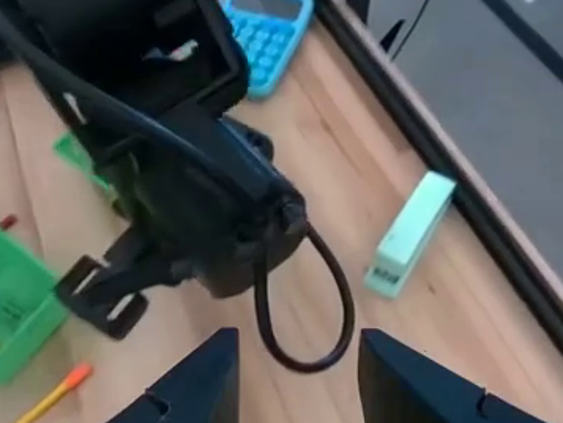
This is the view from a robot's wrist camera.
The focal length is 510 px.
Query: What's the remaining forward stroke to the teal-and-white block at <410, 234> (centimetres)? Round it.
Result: approximately 31 centimetres
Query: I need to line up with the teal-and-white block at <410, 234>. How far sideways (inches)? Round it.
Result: right by 5 inches
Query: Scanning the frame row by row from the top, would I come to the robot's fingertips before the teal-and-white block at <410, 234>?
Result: no
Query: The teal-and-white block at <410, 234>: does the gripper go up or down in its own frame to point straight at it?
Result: down
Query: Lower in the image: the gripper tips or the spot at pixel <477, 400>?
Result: the spot at pixel <477, 400>
